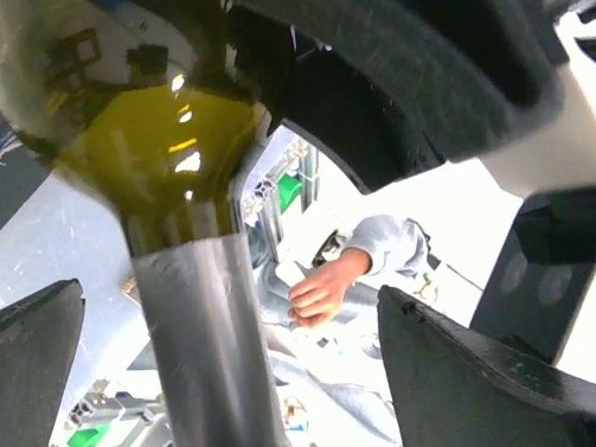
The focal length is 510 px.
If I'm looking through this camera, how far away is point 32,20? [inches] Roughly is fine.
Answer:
4 inches.
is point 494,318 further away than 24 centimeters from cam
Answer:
no
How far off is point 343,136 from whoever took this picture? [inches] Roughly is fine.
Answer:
7 inches or so.
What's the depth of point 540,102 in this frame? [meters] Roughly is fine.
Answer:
Point 540,102 sits about 0.07 meters away.
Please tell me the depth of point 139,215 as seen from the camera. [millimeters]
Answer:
Approximately 107 millimeters.
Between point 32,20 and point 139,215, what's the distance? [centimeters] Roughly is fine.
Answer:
Roughly 4 centimeters in a straight line.
